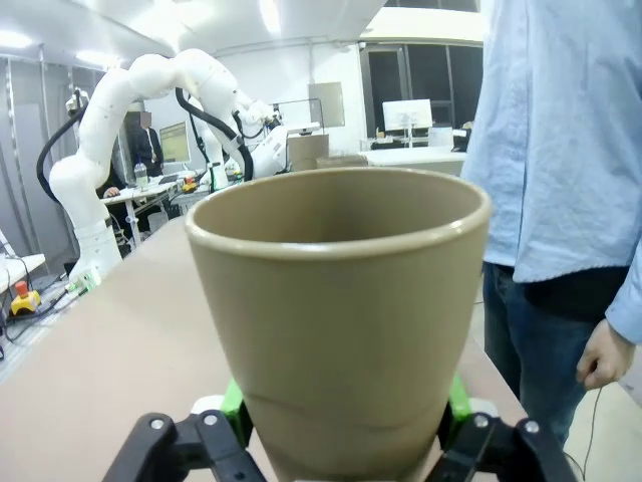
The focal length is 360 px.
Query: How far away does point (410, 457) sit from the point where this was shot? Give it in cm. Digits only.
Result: 8.9
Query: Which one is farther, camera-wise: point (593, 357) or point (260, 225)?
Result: point (593, 357)
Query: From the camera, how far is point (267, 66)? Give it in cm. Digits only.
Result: 524.3
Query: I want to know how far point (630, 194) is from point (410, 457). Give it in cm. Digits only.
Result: 43.5
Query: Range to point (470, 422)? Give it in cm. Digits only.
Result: 8.9
